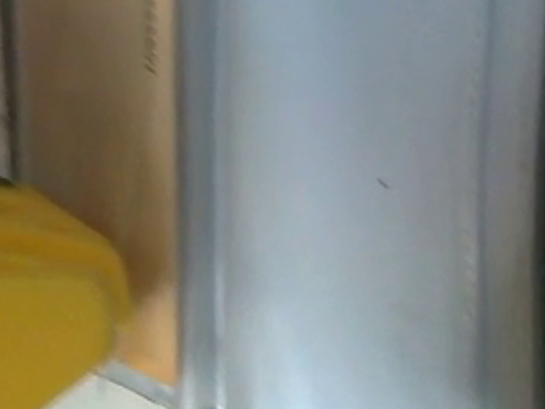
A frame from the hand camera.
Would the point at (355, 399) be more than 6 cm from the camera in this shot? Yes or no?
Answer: Yes
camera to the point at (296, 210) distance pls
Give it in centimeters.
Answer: 13.6 cm
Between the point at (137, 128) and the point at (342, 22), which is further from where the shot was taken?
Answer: The point at (137, 128)
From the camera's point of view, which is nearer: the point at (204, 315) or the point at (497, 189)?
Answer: The point at (497, 189)
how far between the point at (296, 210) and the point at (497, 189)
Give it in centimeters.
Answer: 3.9 cm
